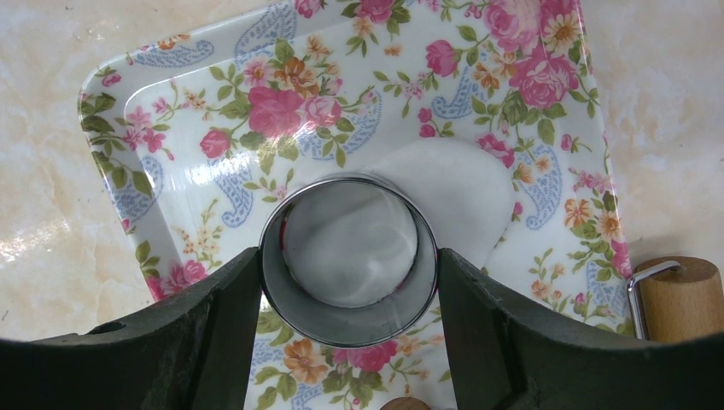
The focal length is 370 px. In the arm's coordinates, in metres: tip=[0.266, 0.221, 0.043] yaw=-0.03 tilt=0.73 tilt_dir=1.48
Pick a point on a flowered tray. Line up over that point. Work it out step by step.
Flowered tray: at (262, 102)
Where the gripper would land: (350, 243)
Gap right in the picture ~ -0.040 m
Gap up in the picture ~ 0.064 m
Picture right, in the arm's axes = (cos(yaw), sin(yaw)) = (cos(-0.03), sin(-0.03)) = (1.000, -0.030)
Picture up, in the arm's axes = (-sin(yaw), cos(yaw)) = (0.030, 1.000)
Move = gap right * picture right + gap up * picture up = -0.040 * (1.000, -0.030) + 0.064 * (0.030, 1.000) = (-0.038, 0.065) m
Goal = tip + move = (0.266, 0.221) + (-0.038, 0.065) = (0.228, 0.286) m
Length of the move = sqrt((-0.038)**2 + 0.065**2) = 0.075 m
Lined up to begin with (within 0.02 m)? 0.075 >= 0.02, so no
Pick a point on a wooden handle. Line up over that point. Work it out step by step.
Wooden handle: at (682, 296)
Where the gripper would land: (350, 243)
Gap right in the picture ~ 0.149 m
Gap up in the picture ~ -0.020 m
Picture right, in the arm's axes = (cos(yaw), sin(yaw)) = (cos(-0.03), sin(-0.03)) = (1.000, -0.030)
Picture up, in the arm's axes = (-sin(yaw), cos(yaw)) = (0.030, 1.000)
Move = gap right * picture right + gap up * picture up = 0.149 * (1.000, -0.030) + (-0.020) * (0.030, 1.000) = (0.148, -0.024) m
Goal = tip + move = (0.266, 0.221) + (0.148, -0.024) = (0.414, 0.197) m
Length of the move = sqrt(0.148**2 + (-0.024)**2) = 0.150 m
Lined up to begin with (within 0.02 m)? 0.150 >= 0.02, so no
